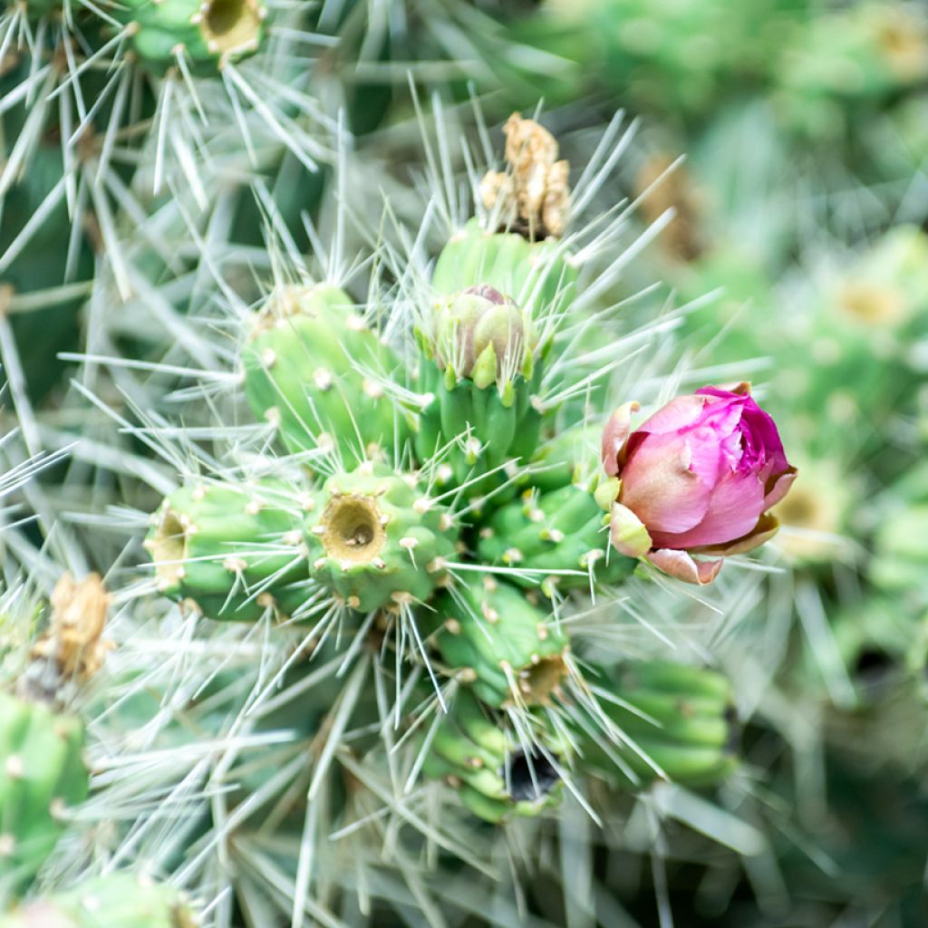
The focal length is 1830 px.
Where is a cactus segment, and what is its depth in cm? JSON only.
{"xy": [478, 386], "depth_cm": 28.8}
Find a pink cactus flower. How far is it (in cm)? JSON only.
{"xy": [695, 479], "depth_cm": 27.2}
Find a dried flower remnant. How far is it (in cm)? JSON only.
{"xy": [529, 183], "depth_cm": 31.4}
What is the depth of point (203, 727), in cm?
33.7
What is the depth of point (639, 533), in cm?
27.9
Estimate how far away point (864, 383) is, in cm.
41.5
